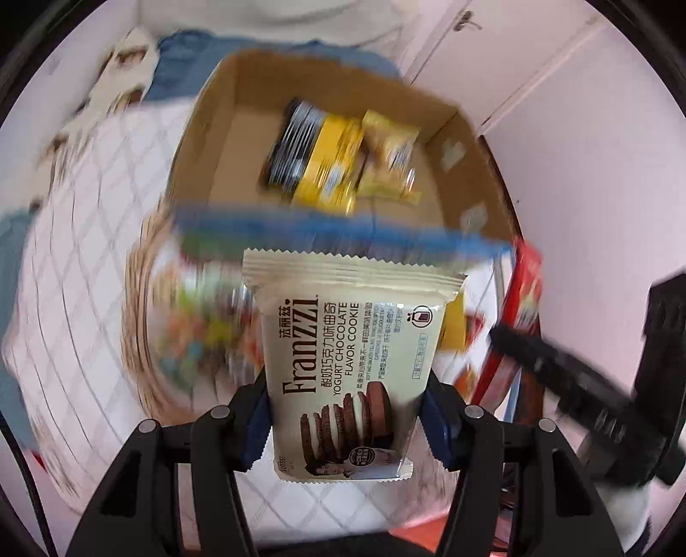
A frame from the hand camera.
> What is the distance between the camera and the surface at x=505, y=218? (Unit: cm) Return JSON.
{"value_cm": 27.2}
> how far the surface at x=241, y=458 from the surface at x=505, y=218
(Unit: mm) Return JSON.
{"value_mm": 340}
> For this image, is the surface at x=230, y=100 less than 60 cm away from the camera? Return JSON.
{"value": true}
